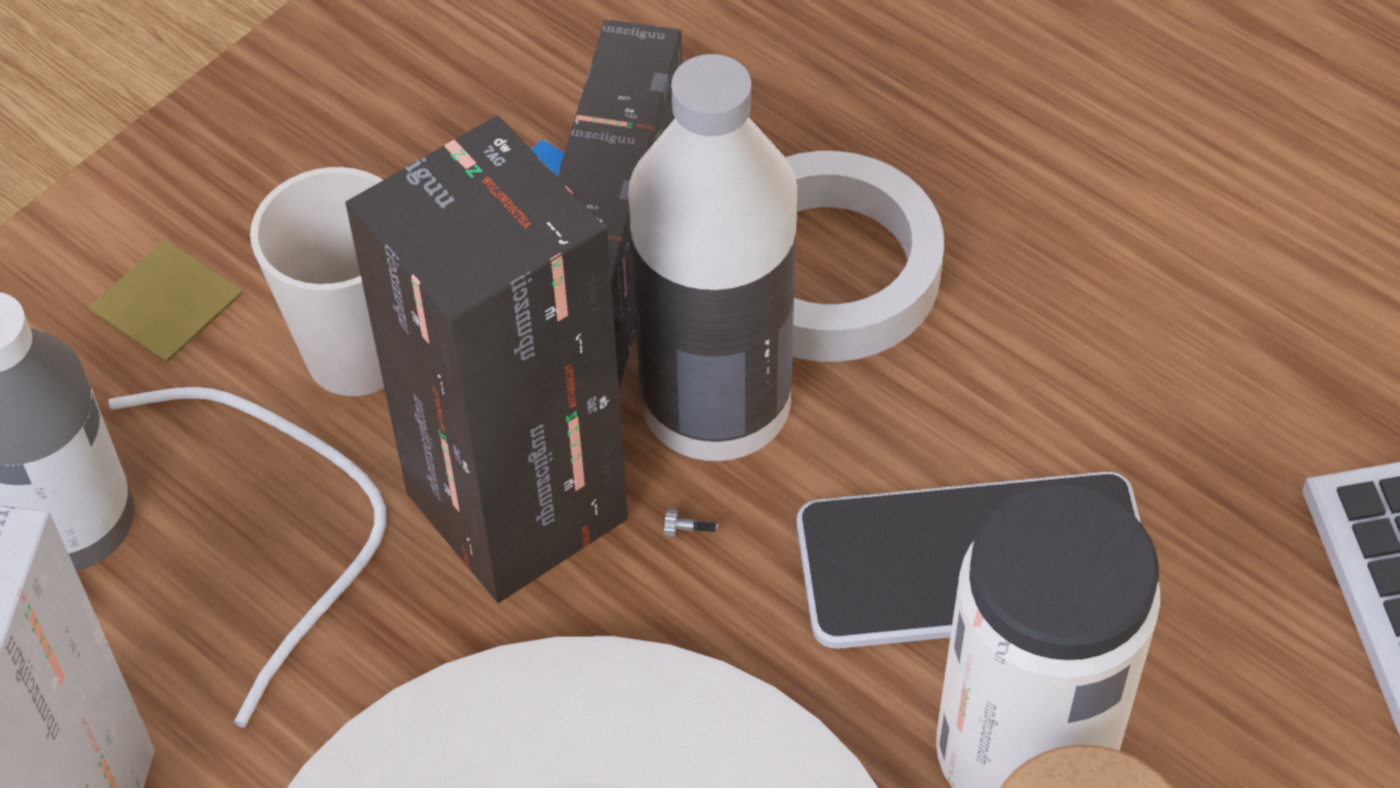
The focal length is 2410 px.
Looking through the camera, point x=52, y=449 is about 96.5 cm away.
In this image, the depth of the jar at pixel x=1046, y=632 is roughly 83.9 cm.
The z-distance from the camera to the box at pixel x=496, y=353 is 88.9 cm.
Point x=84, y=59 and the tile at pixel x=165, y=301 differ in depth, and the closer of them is the tile at pixel x=165, y=301.
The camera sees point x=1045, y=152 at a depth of 116.1 cm.
